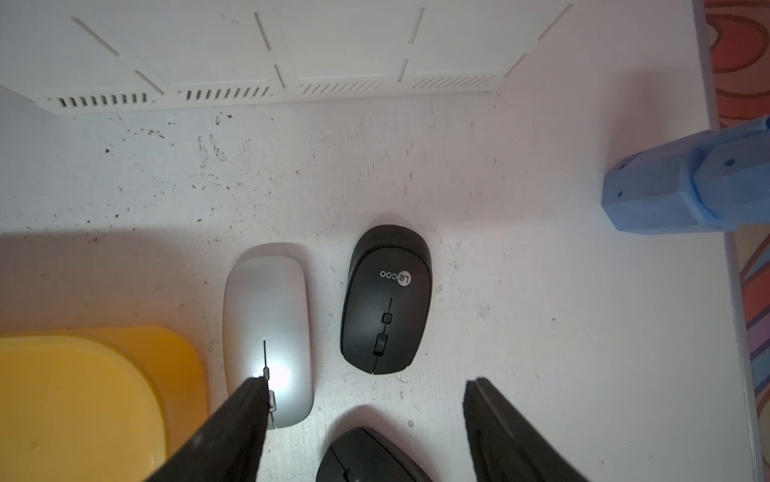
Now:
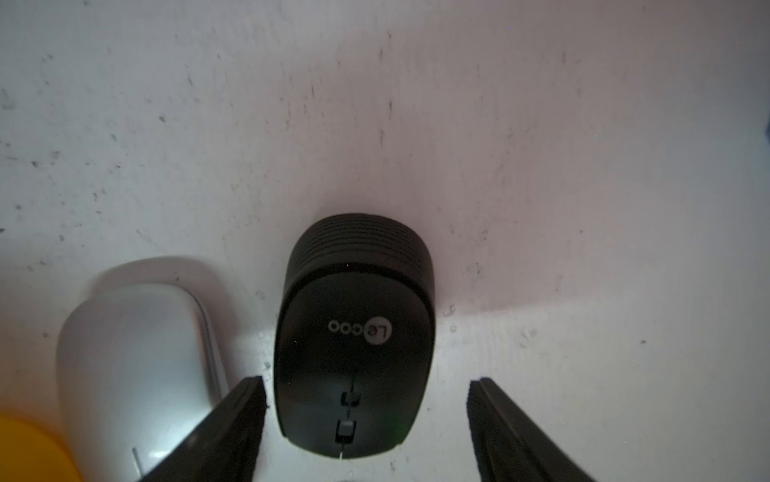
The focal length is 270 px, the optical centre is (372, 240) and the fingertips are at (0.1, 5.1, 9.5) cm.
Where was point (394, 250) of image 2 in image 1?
[413, 242]
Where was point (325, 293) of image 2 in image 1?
[379, 257]
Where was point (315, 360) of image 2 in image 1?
[369, 294]
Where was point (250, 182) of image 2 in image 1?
[336, 206]
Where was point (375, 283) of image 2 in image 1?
[405, 254]
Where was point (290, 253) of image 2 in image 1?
[355, 245]
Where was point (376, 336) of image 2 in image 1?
[403, 281]
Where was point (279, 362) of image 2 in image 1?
[350, 295]
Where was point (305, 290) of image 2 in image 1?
[369, 255]
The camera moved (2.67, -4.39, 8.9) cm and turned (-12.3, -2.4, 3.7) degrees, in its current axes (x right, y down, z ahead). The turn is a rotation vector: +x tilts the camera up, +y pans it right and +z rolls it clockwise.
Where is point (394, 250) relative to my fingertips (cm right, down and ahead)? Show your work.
Match in image 1: (413, 242)
Lens distortion: small
With the camera's turn undone = (413, 242) rotated by (12.3, 2.4, -3.7) degrees = (424, 180)
Disparity in y = 180 − 250 = -70 px
Pixels from centre = 180 − 240 = -60 px
Depth = (focal length × move down − pixels from centre × move ahead) / disparity = (270 × (-4.39) − (-60) × 8.9) / (-70) = (-1185.3 − (-534)) / (-70) = -651.3 / (-70) = 9.3 cm
Right of the camera = (x − centre x) × depth / focal length = (394 − 372) × 9.3 / 270 = 0.8 cm
Down from the camera = (y − centre y) × depth / focal length = (250 − 240) × 9.3 / 270 = 0.3 cm
From the fingertips = (right, down, depth) − fingertips = (0.8, 0.3, 9.3) − (0.1, 5.1, 9.5) = (0.7, -4.8, -0.2) cm
Between the fingers? no
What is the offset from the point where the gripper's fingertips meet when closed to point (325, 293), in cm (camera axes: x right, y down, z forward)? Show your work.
Match in image 1: (379, 257)
Lens distortion: small
With the camera's turn undone = (379, 257) rotated by (12.3, 2.4, -3.7) degrees = (390, 198)
Disparity in y = 198 − 293 = -95 px
Pixels from centre = 198 − 240 = -42 px
Depth = (focal length × move down − pixels from centre × move ahead) / disparity = (270 × (-4.39) − (-42) × 8.9) / (-95) = (-1185.3 − (-373.8)) / (-95) = -811.5 / (-95) = 8.5 cm
Right of the camera = (x − centre x) × depth / focal length = (325 − 372) × 8.5 / 270 = -1.5 cm
Down from the camera = (y − centre y) × depth / focal length = (293 − 240) × 8.5 / 270 = 1.7 cm
From the fingertips = (right, down, depth) − fingertips = (-1.5, 1.7, 8.5) − (0.1, 5.1, 9.5) = (-1.6, -3.4, -1.0) cm
Between the fingers? no
